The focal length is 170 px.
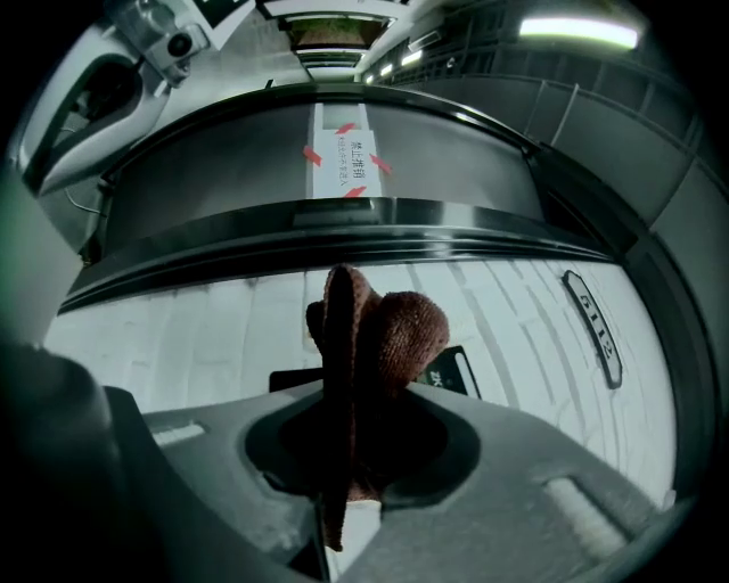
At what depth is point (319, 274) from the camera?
0.553ft

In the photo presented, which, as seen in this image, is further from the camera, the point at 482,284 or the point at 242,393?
the point at 482,284

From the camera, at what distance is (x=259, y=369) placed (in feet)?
0.376

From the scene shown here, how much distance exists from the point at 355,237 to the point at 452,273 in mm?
118

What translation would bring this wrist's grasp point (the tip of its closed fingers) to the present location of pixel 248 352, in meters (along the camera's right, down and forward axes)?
(-0.088, -0.002, 0.014)

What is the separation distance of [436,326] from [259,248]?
18.5 cm

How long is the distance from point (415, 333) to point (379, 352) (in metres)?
0.018

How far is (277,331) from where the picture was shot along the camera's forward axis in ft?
0.437

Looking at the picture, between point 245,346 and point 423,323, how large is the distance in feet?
0.454

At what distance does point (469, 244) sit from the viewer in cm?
20.6

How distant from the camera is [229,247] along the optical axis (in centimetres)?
15.8

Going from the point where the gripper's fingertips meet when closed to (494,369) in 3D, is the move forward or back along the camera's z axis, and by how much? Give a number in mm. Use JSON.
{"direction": "forward", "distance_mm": 22}

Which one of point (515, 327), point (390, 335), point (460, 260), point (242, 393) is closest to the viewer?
point (390, 335)

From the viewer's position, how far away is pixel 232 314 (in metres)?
0.136

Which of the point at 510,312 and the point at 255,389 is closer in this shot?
the point at 255,389

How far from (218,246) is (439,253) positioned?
25.8 cm

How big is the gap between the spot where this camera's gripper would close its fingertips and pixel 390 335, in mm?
53

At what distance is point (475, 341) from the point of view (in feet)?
0.471

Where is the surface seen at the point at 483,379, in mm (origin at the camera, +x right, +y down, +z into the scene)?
(103, 78, 123)

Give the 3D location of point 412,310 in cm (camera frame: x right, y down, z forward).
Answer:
(2.1, 0.9, 7.5)

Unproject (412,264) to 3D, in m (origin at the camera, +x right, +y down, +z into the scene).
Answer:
(0.054, -0.029, 0.189)

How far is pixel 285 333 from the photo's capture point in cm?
13.3

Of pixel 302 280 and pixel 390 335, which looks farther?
pixel 302 280

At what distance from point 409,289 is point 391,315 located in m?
0.101

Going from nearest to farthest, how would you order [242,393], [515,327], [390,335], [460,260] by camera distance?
[390,335]
[242,393]
[515,327]
[460,260]

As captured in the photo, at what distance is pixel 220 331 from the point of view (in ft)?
0.414

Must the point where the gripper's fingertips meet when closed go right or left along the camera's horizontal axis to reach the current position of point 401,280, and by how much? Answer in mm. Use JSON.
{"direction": "right", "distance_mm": 44}
